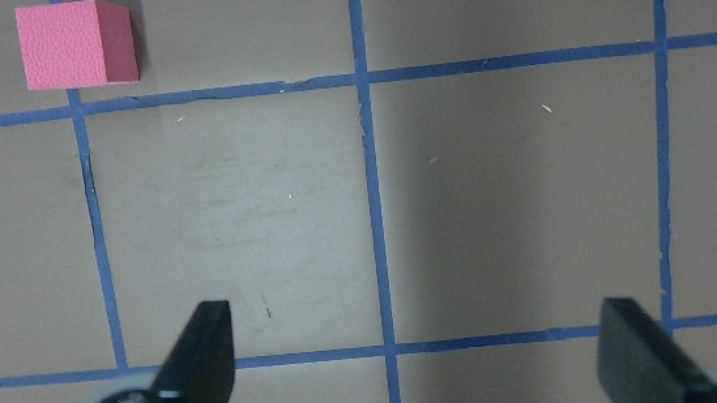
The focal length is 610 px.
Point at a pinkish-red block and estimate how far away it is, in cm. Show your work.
Pixel: (77, 44)
Edges: (72, 3), (81, 86)
Apparent size = sqrt((81 - 72)^2 + (86 - 3)^2) = 83 px
Physical size: about 6.0 cm
Depth = focal length * physical size / apparent size = 610 * 6.0 / 83 = 44.1 cm
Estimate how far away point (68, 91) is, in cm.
50.9
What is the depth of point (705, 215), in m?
0.512
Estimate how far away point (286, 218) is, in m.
0.523
